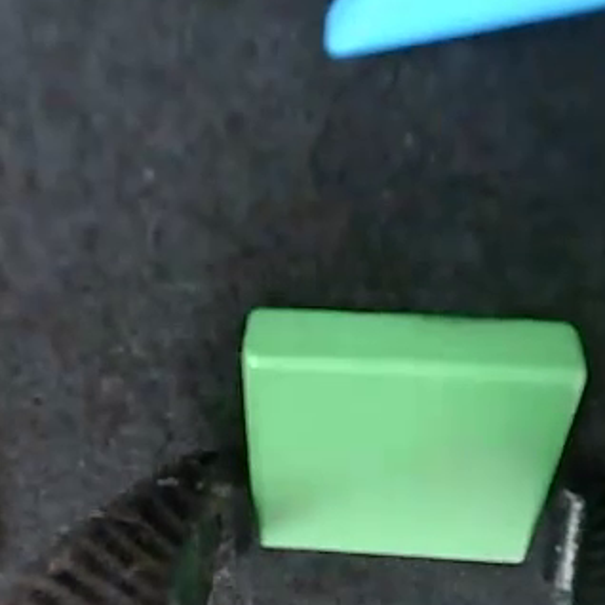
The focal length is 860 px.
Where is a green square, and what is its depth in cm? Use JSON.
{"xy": [413, 434], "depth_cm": 10.9}
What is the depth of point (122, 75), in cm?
8.5
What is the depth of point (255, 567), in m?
0.144
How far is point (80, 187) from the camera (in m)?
0.094
